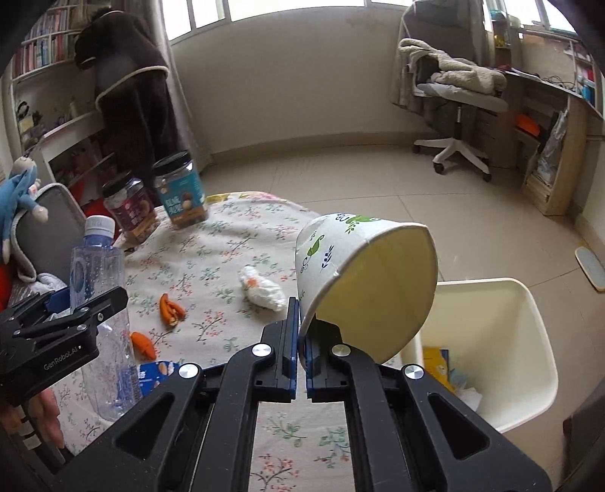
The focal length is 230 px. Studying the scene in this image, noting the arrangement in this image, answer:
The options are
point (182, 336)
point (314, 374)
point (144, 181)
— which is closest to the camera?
point (314, 374)

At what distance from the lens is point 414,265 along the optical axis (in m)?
0.114

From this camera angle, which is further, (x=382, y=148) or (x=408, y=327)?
(x=382, y=148)

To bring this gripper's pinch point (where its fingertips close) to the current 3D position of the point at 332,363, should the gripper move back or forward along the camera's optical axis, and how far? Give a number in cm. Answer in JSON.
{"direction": "back", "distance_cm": 5.3}

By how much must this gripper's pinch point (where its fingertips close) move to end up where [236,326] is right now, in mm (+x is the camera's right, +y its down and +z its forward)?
(-86, 66, 154)

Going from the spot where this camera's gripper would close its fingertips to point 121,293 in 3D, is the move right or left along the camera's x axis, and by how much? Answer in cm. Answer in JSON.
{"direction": "left", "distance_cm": 14.0}

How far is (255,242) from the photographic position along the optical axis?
40.8 cm

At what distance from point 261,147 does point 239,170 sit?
0.267m

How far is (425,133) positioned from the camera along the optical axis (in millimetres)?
1389

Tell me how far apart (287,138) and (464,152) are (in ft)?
3.835

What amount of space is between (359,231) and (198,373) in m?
0.083

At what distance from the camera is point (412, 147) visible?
1.396 meters

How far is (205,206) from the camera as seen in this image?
485 millimetres

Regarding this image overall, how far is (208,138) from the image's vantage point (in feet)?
4.840

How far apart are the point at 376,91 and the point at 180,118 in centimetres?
127.7

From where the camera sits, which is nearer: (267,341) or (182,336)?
(267,341)

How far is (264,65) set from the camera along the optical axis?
3.762ft

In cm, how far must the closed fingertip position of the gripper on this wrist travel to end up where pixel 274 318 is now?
17.0

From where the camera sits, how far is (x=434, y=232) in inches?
29.33

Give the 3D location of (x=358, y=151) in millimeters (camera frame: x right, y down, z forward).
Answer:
(361, -621, 1393)

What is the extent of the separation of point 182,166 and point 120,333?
1.239 feet

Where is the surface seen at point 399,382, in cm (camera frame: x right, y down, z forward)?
(3.3, 4.6, 6.6)

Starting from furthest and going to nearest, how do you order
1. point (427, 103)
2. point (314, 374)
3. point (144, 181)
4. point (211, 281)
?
1. point (427, 103)
2. point (144, 181)
3. point (211, 281)
4. point (314, 374)

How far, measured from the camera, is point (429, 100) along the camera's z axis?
111.3cm

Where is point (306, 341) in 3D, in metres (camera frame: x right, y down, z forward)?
(0.002, 0.037, 0.087)

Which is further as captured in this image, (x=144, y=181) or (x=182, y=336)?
(x=144, y=181)

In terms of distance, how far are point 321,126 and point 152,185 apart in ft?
3.691
